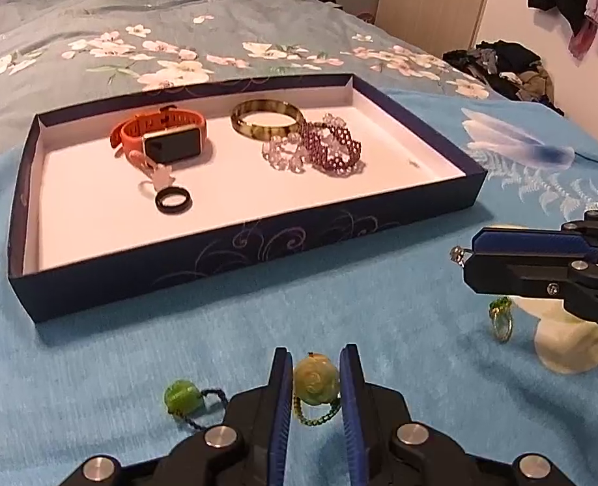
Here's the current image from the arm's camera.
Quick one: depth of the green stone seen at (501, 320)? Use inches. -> I'd say 7.8 in.
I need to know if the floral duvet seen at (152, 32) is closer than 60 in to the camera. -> Yep
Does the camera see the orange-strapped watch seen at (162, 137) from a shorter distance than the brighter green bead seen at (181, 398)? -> Nope
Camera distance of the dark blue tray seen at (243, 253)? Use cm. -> Approximately 20.2 cm.
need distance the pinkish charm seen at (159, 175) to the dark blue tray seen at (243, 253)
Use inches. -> It comes to 3.6 in.
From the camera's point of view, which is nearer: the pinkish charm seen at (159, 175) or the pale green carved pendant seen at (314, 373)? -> The pale green carved pendant is in front.
